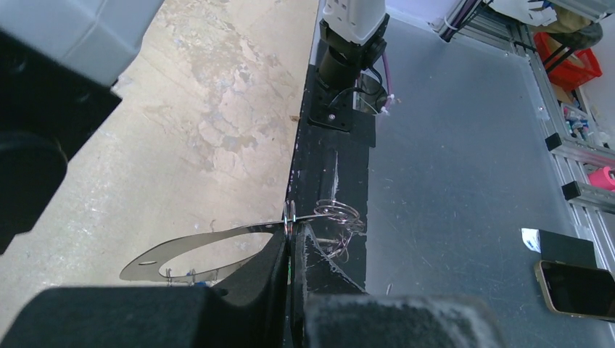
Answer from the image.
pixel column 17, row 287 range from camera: 284 mm
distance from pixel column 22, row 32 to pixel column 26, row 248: 307 mm
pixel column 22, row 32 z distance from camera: 89 mm
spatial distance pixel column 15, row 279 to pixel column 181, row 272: 143 mm
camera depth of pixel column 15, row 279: 286 mm
